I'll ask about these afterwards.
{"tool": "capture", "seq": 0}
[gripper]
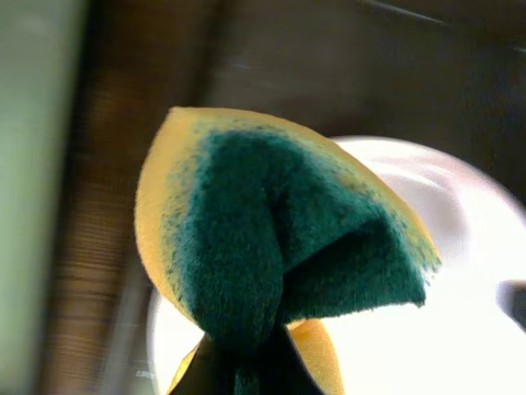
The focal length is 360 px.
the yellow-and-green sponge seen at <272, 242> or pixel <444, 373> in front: yellow-and-green sponge seen at <272, 242>
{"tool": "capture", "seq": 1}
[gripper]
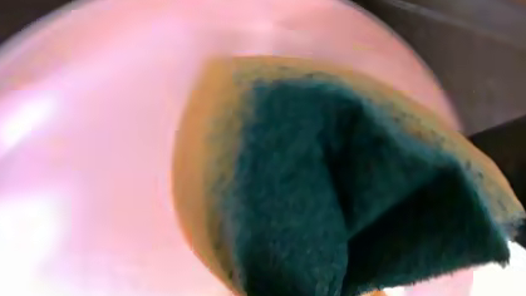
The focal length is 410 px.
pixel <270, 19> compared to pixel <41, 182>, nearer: pixel <41, 182>
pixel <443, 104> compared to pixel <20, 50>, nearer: pixel <20, 50>
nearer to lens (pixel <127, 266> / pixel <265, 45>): pixel <127, 266>
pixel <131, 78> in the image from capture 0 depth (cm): 16.3
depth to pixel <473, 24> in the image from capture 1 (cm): 22.8
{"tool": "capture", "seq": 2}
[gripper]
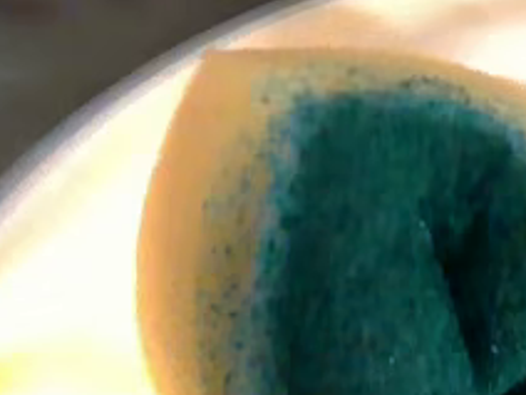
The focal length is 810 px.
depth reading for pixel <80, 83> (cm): 11.9
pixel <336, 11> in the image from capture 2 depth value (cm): 12.4
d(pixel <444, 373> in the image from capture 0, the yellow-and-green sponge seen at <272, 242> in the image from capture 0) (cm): 17.5
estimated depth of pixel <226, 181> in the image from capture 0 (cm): 7.5
